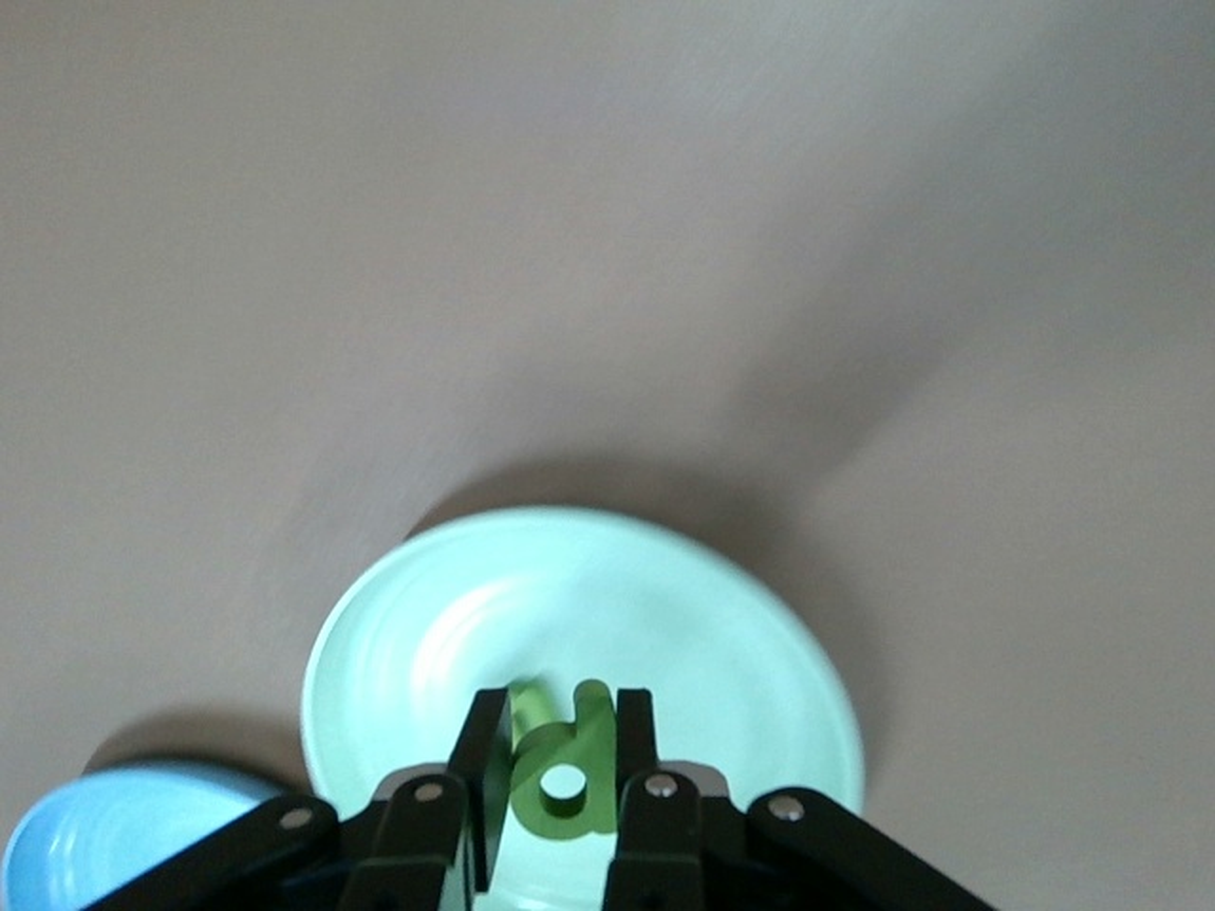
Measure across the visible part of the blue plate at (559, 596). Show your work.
Physical size ≈ 17.7 cm
Opposite edges: (309, 662), (825, 657)
Size in the image = √((825 - 309)² + (662 - 657)²) = 516 px
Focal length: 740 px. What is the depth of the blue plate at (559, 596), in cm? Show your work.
Depth = focal length · physical size / size in the image = 740 · 17.7 / 516 = 25.4 cm
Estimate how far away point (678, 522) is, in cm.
25.0
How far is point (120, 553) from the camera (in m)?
0.292
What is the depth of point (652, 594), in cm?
25.4
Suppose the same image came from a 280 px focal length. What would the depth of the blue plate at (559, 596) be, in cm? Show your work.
Depth = focal length · physical size / size in the image = 280 · 17.7 / 516 = 9.6 cm
